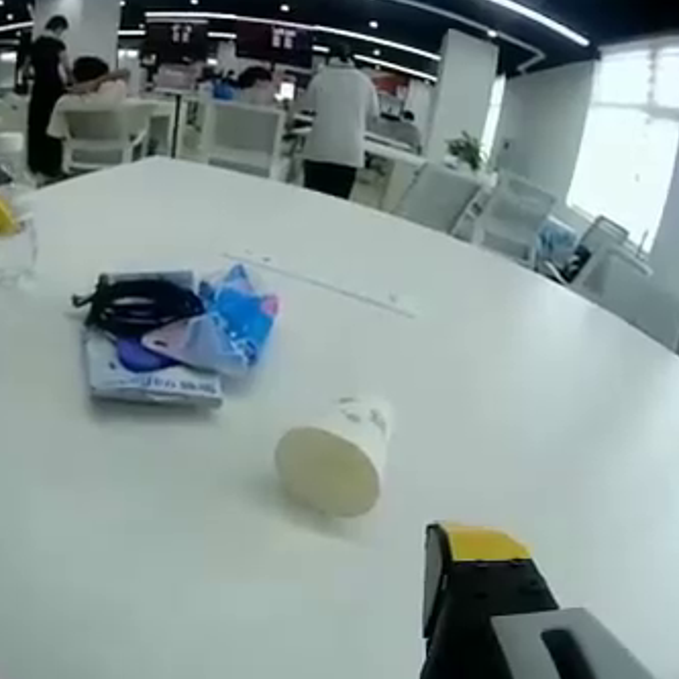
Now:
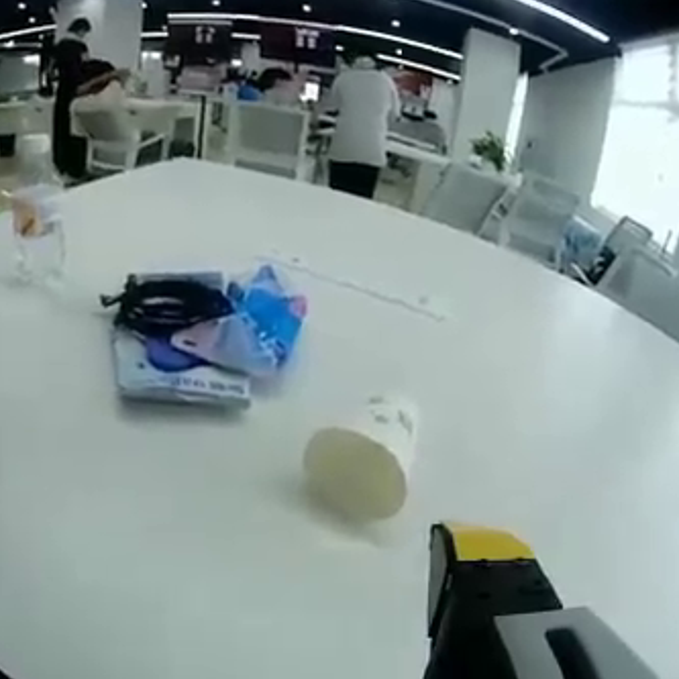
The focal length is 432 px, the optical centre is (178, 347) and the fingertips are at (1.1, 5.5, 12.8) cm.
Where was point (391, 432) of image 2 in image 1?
[364, 430]
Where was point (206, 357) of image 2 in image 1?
[177, 357]
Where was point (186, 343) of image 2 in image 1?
[157, 343]
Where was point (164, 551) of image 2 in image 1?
[137, 552]
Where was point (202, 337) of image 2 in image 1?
[173, 337]
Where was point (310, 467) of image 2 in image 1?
[282, 467]
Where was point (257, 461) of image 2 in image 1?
[229, 461]
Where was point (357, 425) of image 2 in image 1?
[329, 424]
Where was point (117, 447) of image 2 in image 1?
[89, 448]
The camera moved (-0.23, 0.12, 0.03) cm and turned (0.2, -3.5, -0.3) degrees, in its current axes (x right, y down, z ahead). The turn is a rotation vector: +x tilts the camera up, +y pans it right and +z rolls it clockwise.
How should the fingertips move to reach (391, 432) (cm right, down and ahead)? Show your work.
In image 1: (364, 430)
Lens distortion: too large to triangulate
Depth by eye ≈ 24.6 cm
Right of the camera ≈ 13.5 cm
Down from the camera ≈ 5.4 cm
From the fingertips = (right, down, depth) - fingertips = (13.5, 5.4, 24.6) - (1.1, 5.5, 12.8) = (12.4, -0.1, 11.8) cm
Is that point where the fingertips would close? no
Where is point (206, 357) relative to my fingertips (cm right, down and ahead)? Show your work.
In image 1: (177, 357)
Lens distortion: small
Without the rotation = (177, 357) rotated by (-0.2, 3.5, 0.3) degrees = (203, 359)
Disparity in x = 203 - 206 = -3 px, too small to triangulate
Depth by eye ≈ 37.6 cm
Right of the camera = (x - centre x) × depth / focal length = (206 - 178) × 37.6 / 432 = 2.4 cm
Down from the camera = (y - centre y) × depth / focal length = (357 - 347) × 37.6 / 432 = 0.9 cm
From the fingertips = (right, down, depth) - fingertips = (2.4, 0.9, 37.6) - (1.1, 5.5, 12.8) = (1.3, -4.6, 24.8) cm
Is that point where the fingertips would close? no
